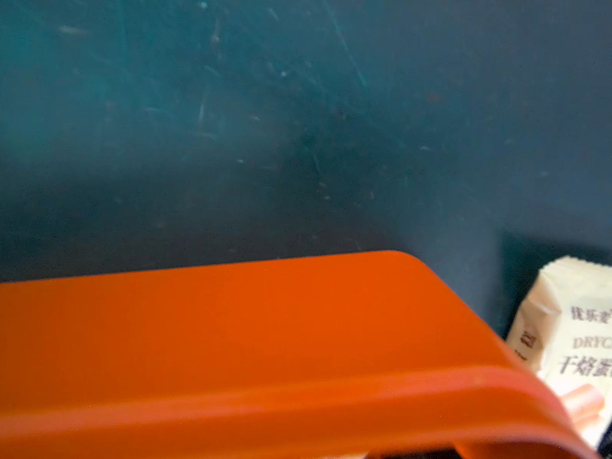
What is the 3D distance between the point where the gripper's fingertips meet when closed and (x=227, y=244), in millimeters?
58

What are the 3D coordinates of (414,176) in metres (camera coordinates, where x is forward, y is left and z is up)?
(0.084, -0.036, 0.016)

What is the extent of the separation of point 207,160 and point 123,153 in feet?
0.081

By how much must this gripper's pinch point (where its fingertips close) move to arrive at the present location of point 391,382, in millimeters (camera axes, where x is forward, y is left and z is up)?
(-55, -5, 28)

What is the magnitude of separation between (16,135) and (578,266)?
17.8 centimetres

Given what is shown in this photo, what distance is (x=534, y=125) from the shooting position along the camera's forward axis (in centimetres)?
8.2

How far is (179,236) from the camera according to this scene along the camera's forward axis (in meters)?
0.087

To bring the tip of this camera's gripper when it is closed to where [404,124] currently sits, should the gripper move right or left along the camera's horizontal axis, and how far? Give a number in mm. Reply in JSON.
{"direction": "right", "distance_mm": 22}

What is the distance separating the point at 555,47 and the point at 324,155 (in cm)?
7.9

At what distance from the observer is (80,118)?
77 mm

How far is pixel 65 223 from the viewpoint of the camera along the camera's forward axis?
8.5 cm

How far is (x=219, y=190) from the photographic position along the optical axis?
8.4 cm

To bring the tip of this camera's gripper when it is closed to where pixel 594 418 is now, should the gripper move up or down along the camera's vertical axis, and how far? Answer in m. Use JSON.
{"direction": "down", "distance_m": 0.018}

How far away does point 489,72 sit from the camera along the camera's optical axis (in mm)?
77

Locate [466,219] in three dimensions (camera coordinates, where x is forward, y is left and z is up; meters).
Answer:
(0.088, -0.056, 0.003)

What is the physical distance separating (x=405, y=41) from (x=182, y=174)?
7.7cm

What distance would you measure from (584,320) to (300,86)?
118 millimetres

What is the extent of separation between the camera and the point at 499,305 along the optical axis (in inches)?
3.81

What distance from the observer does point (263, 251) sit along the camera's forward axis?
0.088 meters

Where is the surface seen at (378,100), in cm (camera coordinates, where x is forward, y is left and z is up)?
(7.8, -2.2, 3.7)

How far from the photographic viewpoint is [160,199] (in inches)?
3.31

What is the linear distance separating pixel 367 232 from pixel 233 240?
0.046 m

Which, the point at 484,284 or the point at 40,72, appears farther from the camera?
the point at 484,284
